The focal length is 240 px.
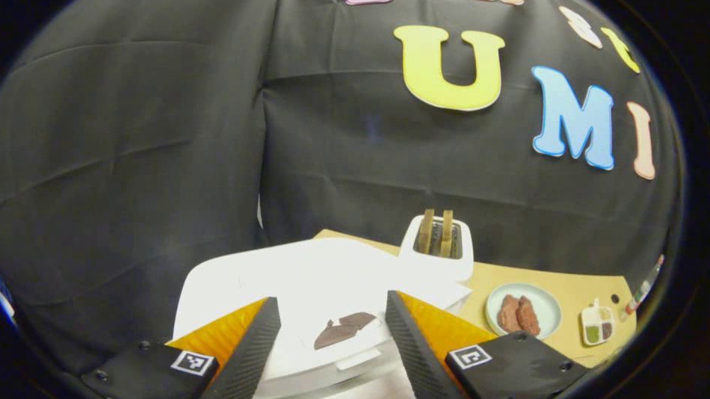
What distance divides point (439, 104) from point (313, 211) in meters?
0.512

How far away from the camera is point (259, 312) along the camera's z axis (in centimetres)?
11.4

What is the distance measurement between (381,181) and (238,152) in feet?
1.398

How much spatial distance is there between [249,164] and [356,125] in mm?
351

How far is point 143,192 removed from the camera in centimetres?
39.2

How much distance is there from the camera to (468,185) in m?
0.557

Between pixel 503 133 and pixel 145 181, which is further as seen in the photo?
pixel 503 133

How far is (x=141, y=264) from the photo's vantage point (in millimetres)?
394

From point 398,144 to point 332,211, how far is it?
0.299 metres

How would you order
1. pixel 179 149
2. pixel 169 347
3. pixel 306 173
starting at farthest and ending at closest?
pixel 306 173
pixel 179 149
pixel 169 347

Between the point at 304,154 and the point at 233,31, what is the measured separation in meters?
0.523

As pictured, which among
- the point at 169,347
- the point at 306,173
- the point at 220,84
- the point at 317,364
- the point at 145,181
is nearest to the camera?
the point at 169,347

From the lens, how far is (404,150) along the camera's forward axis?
0.592m

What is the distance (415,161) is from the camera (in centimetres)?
59.0

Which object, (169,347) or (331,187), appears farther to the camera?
(331,187)

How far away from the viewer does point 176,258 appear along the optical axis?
1.619ft

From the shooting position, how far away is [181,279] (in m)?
0.513

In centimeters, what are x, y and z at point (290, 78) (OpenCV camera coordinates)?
(-19.5, -44.0, 64.7)

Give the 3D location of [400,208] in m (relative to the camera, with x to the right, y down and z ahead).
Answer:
(0.123, 0.029, 0.640)

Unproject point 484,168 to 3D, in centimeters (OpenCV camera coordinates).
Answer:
(32.6, -8.5, 53.0)

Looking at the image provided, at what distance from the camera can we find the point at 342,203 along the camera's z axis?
0.699 m

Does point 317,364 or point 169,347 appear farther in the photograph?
point 317,364

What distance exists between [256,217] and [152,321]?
532mm
